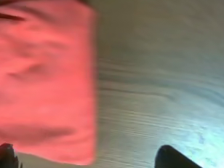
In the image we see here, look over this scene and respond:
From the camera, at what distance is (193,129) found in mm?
227

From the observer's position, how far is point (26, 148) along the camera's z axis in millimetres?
236

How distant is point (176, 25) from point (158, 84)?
53 mm

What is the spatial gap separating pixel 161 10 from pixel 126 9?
28mm

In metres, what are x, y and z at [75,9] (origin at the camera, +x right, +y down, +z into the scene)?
(-0.030, -0.062, 0.190)

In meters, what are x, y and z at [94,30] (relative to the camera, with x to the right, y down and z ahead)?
(-0.016, -0.047, 0.204)

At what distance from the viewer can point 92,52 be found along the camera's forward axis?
20.8 cm

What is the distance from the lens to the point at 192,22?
0.197 m

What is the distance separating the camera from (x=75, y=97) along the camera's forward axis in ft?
0.705

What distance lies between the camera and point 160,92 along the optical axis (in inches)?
8.58

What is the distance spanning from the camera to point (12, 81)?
212mm

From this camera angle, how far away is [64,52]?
7.85 inches

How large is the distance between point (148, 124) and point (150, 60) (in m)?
0.062

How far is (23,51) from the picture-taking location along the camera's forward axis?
0.199 m

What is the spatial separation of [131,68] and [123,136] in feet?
0.226

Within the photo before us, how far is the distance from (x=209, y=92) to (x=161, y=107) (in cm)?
4.2

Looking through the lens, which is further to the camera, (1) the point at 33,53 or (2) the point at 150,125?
(2) the point at 150,125

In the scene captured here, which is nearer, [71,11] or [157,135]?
[71,11]

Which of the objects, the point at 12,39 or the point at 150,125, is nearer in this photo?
the point at 12,39

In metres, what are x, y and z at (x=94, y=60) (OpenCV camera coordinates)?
(-0.017, -0.022, 0.212)

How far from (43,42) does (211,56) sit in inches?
5.59
